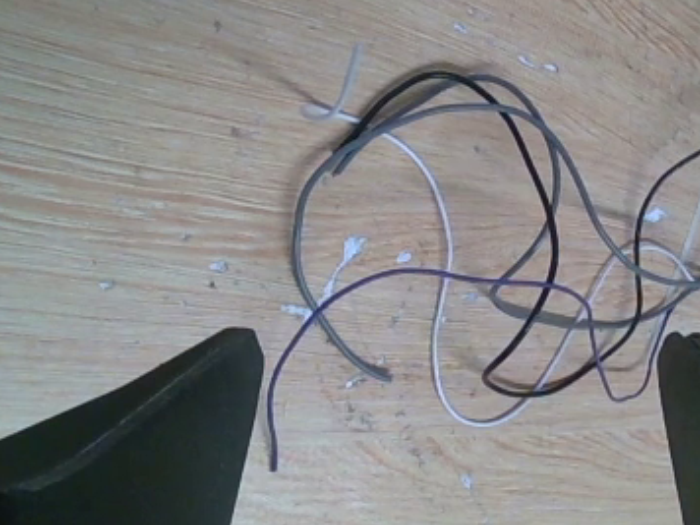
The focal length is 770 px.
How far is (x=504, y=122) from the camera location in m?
0.320

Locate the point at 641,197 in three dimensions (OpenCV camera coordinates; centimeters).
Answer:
(14.8, -3.3, 37.6)

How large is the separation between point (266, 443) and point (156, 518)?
179 mm

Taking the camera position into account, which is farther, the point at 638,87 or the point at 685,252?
the point at 685,252

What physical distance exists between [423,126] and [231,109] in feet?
0.259

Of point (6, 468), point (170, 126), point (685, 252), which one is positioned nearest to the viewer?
point (6, 468)

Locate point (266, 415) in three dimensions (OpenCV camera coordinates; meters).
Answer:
(-0.029, 0.054, 0.279)

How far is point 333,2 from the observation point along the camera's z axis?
0.893 ft

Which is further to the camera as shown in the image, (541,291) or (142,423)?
(541,291)

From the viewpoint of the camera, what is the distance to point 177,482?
111mm

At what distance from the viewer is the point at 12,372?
23.4 cm

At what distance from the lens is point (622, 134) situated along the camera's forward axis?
0.361 meters

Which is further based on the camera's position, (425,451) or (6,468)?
(425,451)

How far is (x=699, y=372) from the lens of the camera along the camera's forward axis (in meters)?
0.115

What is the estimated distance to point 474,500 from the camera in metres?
0.338

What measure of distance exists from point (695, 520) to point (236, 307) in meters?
0.178

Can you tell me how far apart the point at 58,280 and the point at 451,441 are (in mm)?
172

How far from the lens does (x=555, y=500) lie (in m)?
0.368

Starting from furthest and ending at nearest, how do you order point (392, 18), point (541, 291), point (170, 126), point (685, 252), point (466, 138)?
1. point (685, 252)
2. point (541, 291)
3. point (466, 138)
4. point (392, 18)
5. point (170, 126)

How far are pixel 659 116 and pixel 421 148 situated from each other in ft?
0.502

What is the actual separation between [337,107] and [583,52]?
13.3cm

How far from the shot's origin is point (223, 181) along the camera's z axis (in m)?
0.259

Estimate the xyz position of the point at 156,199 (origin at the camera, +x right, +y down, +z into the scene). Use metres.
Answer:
(-0.059, -0.020, 0.249)
